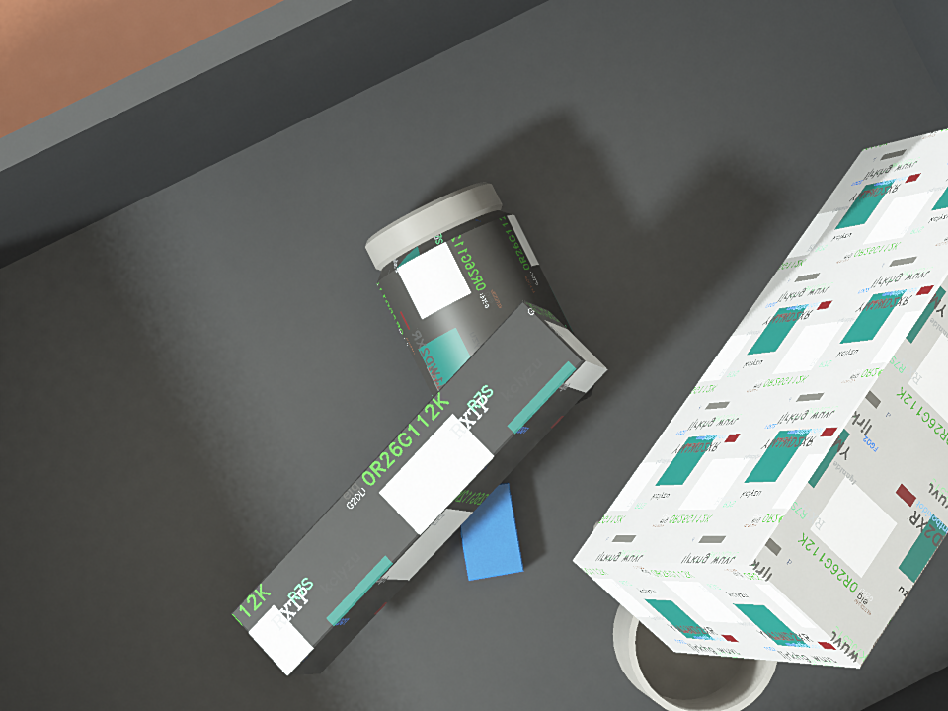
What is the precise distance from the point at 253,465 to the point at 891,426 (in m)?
0.374

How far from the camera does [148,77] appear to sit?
101.5 cm

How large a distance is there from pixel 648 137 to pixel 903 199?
0.208 metres

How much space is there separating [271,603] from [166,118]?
8.89 inches

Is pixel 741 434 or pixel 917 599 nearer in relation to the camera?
pixel 741 434

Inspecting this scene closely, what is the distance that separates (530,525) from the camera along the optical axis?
1.223 meters

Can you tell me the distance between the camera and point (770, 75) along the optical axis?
1.241 metres

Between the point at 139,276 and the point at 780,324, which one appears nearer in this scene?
the point at 780,324

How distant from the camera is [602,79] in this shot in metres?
1.238

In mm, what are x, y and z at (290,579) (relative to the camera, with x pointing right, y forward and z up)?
(-82, 1135, -100)

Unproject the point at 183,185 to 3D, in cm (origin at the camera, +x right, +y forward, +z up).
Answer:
(-14.1, 123.0, 8.3)

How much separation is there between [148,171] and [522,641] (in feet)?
0.942

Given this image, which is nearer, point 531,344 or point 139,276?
point 531,344

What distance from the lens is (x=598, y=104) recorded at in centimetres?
123.8

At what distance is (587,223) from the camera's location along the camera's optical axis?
1.234 metres

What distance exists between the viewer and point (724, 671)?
121.7cm

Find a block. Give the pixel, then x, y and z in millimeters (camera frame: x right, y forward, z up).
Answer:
(492, 537), at (9, 1207, -87)

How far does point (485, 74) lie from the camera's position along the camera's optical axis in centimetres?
123.7
